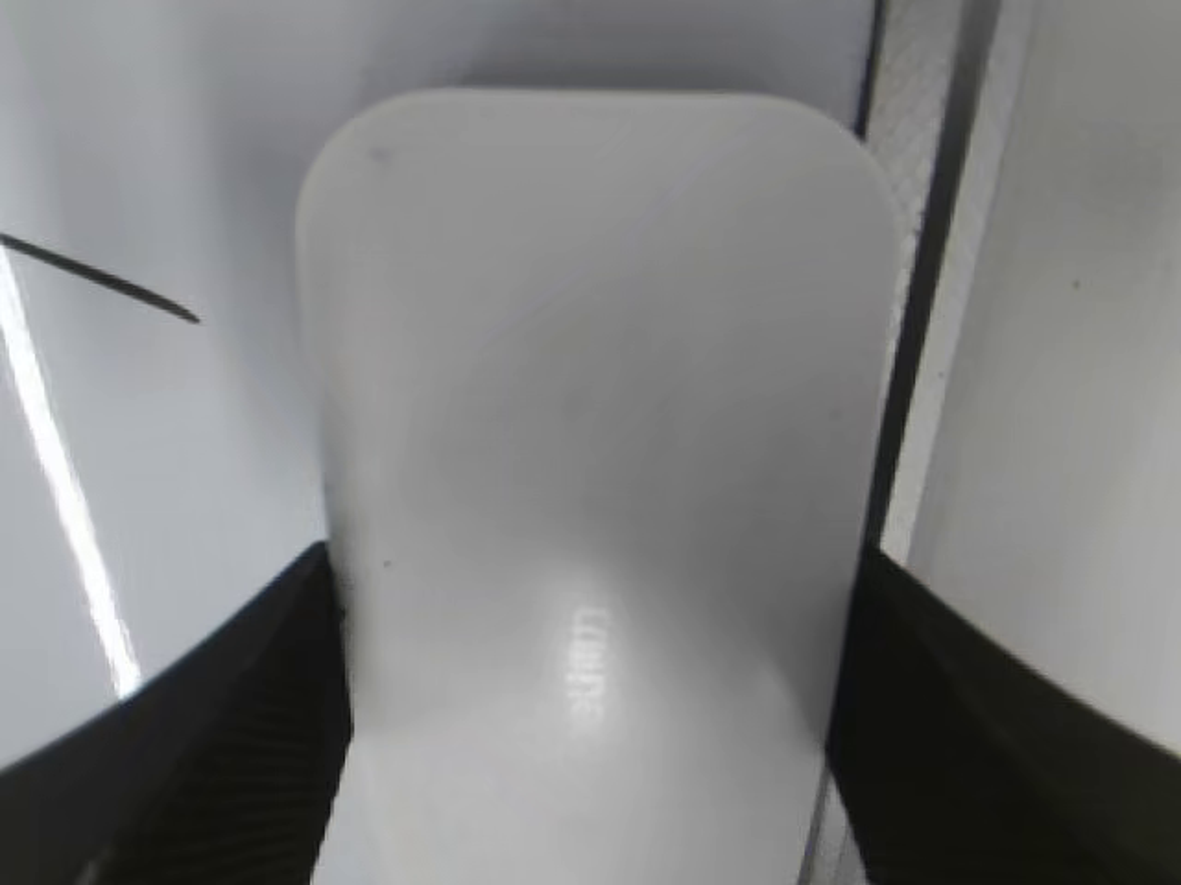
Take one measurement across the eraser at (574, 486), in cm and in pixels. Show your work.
Actual size ≈ 6.2 cm
Opposite edges: (325, 486), (868, 486)
Size in pixels = 868 - 325 = 543 px
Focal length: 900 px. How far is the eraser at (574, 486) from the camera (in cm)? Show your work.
Depth = focal length × actual size / size in pixels = 900 × 6.2 / 543 = 10.3 cm
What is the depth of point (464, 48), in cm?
11.0
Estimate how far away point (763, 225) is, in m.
0.094
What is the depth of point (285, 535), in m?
0.142
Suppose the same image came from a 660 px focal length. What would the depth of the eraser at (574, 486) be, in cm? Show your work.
Depth = focal length × actual size / size in pixels = 660 × 6.2 / 543 = 7.5 cm
